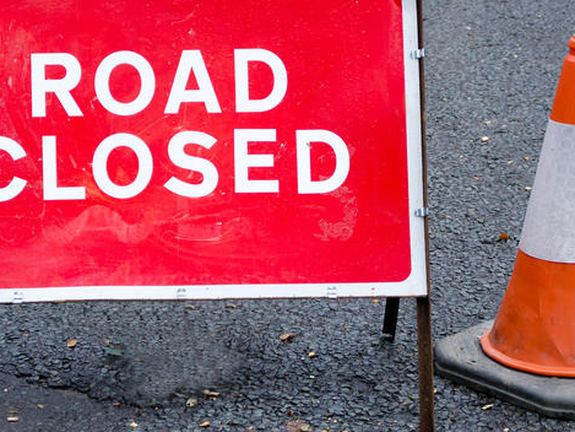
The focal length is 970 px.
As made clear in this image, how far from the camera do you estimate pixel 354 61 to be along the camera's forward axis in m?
3.60

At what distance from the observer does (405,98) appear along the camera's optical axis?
357 centimetres

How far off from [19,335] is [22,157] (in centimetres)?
112

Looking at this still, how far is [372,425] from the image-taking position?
12.1ft

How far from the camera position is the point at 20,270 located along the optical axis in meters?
3.55

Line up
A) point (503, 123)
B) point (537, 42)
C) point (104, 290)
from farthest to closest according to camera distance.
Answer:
1. point (537, 42)
2. point (503, 123)
3. point (104, 290)

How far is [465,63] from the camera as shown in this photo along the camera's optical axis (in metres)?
7.43

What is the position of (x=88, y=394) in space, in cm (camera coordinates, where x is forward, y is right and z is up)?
(392, -79, -71)

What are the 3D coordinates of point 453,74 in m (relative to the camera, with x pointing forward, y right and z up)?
(7.27, 1.24, 1.06)

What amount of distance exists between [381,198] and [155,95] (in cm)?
92

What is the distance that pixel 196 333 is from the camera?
4.42 meters

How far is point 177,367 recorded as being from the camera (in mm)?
4119

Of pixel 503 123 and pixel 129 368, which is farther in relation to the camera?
pixel 503 123

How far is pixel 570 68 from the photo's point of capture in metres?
3.82

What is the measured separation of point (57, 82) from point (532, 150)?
3511mm

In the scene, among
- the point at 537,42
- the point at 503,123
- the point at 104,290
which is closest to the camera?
the point at 104,290

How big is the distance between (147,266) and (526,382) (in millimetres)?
1539

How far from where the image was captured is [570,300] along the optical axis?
3888mm

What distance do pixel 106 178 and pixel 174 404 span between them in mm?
939

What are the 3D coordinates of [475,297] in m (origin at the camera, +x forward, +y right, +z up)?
(4.64, 0.89, -0.39)

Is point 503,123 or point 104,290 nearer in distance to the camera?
point 104,290

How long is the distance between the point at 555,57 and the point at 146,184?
15.5ft

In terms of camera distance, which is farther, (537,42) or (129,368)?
(537,42)
